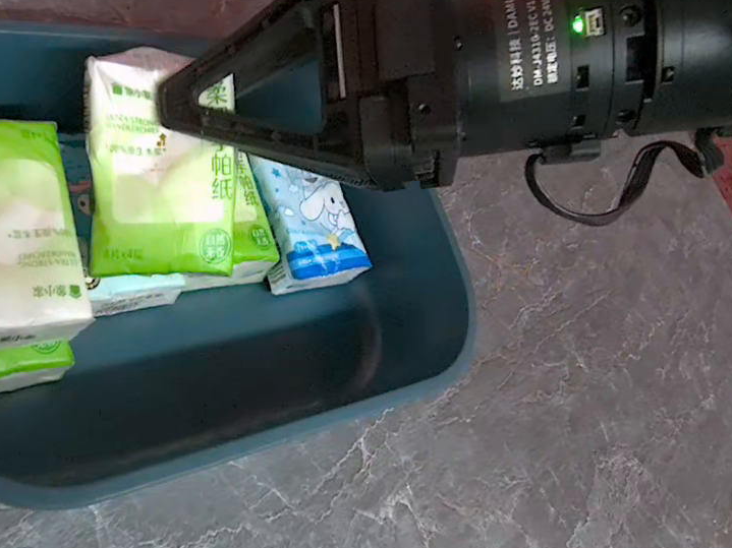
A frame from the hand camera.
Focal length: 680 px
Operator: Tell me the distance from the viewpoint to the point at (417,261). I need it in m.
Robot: 0.350 metres
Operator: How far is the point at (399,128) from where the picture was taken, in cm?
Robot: 20.6 centimetres
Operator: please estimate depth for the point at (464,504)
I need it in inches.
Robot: 14.5 inches
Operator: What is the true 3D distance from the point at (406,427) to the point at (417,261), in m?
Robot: 0.081 metres
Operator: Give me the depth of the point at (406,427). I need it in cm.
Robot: 36.4 centimetres
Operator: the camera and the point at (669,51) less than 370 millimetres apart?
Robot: yes
